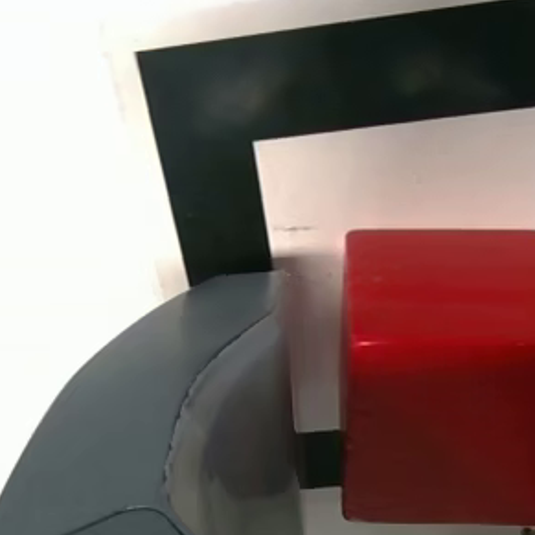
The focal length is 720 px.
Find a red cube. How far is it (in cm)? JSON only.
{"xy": [478, 350], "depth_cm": 10.8}
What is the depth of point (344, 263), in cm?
13.3
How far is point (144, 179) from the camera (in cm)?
13.8
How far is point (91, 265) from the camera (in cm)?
14.9
